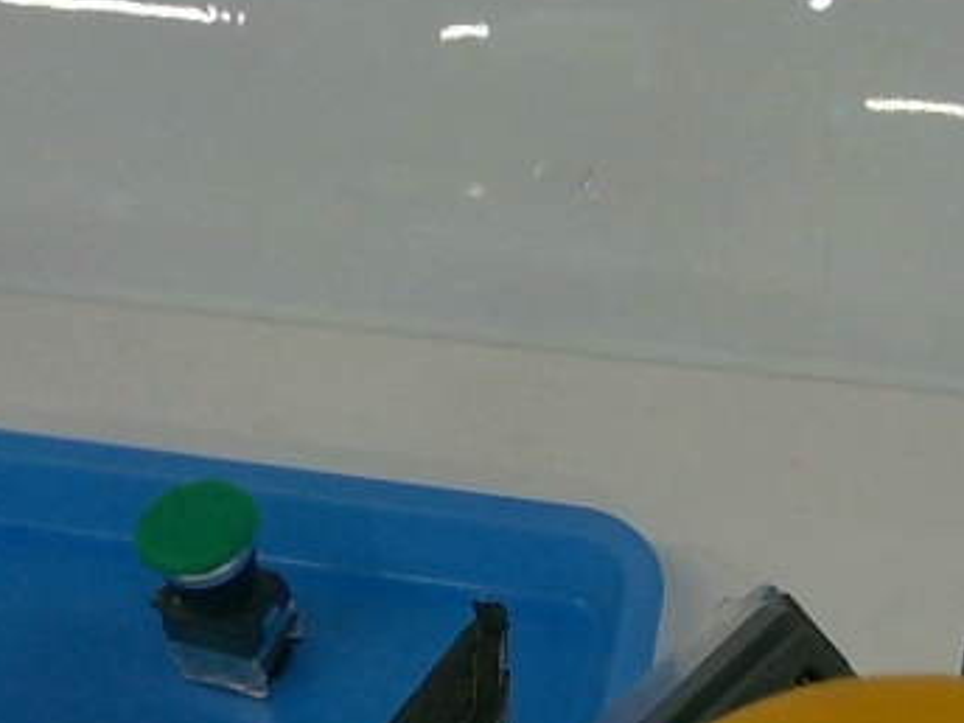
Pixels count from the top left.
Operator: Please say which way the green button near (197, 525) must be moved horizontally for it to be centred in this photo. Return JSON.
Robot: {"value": "right"}
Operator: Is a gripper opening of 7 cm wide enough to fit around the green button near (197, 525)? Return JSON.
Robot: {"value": true}
